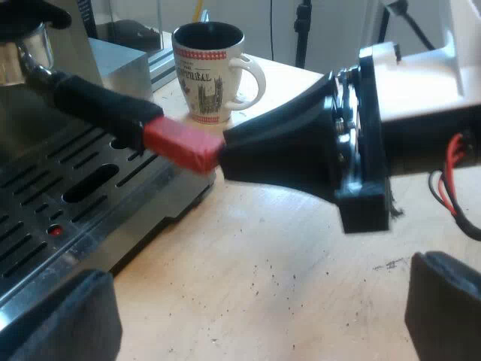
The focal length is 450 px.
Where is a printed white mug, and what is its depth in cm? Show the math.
Location: (211, 60)
Opposite edges: (201, 22), (233, 109)
Size in pixels = sqrt((233 - 201)^2 + (109 - 22)^2) = 93 px
Real size: about 10.5 cm
Distance = focal length * real size / size in pixels = 450 * 10.5 / 93 = 50.8 cm
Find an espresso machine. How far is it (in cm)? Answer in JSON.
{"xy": [86, 198], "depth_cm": 36.7}
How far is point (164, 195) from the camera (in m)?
0.39
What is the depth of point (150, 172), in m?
0.40
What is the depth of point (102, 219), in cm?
35.1
